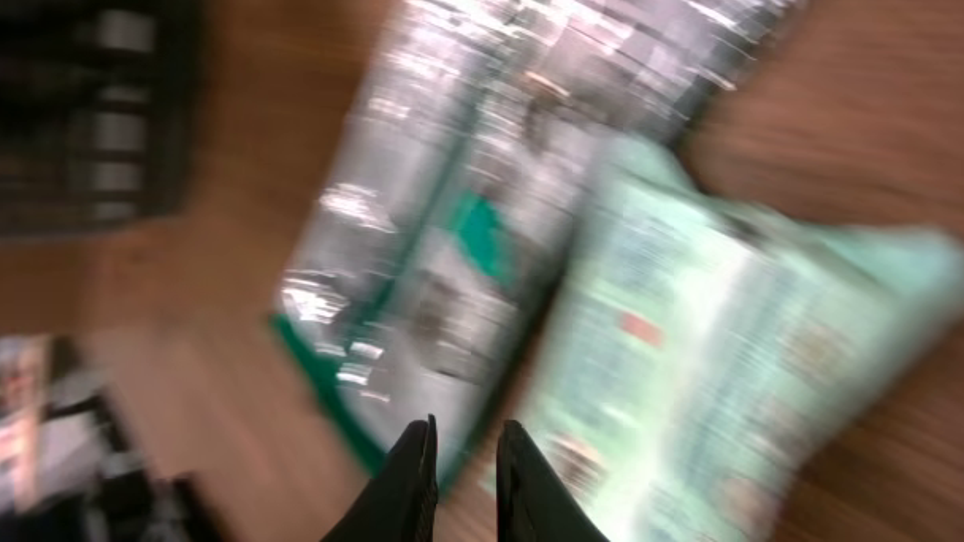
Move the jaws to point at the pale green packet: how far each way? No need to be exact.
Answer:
The move is 7 cm to the right and 0 cm up.
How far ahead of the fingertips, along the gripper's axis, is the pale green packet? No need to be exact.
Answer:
That'd be 4 cm.
